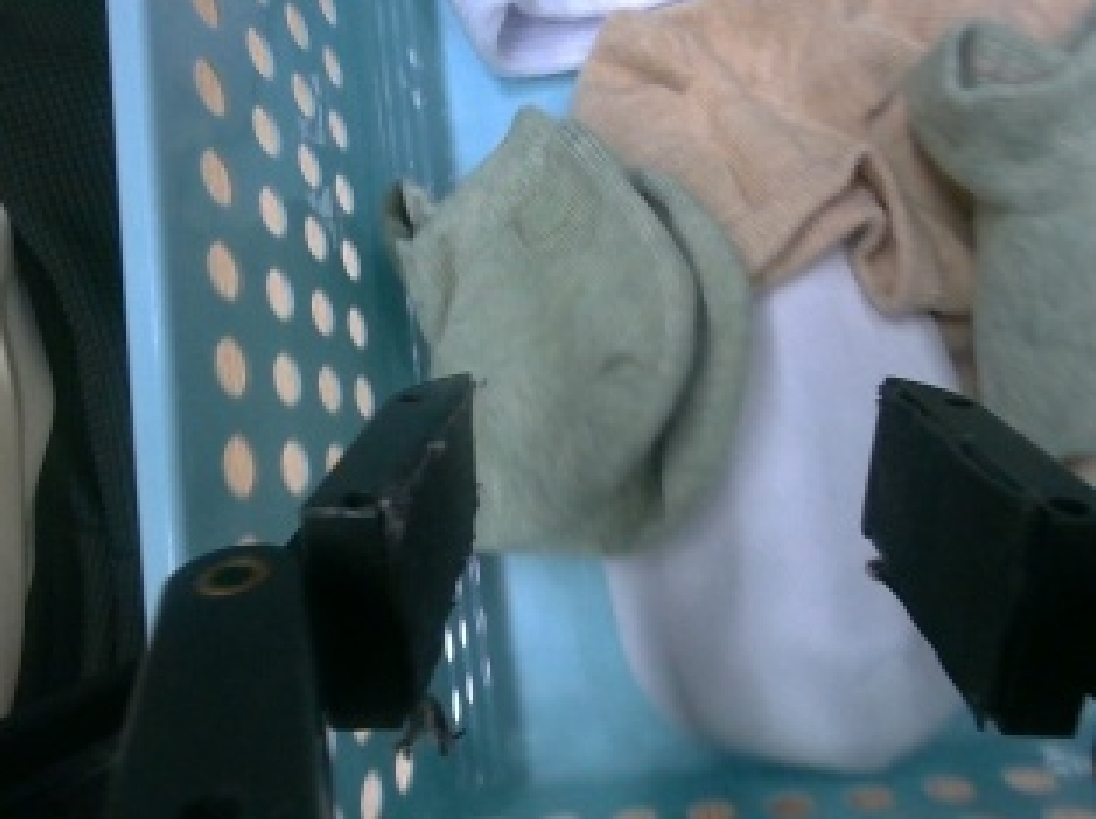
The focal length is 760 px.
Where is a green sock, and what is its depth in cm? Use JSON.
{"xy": [593, 362], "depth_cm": 13.5}
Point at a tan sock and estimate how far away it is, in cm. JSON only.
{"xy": [768, 99], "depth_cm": 16.6}
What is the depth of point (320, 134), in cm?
15.6
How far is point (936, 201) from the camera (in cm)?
15.6
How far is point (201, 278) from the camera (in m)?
0.110
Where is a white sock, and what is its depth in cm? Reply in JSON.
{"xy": [786, 572], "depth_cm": 14.6}
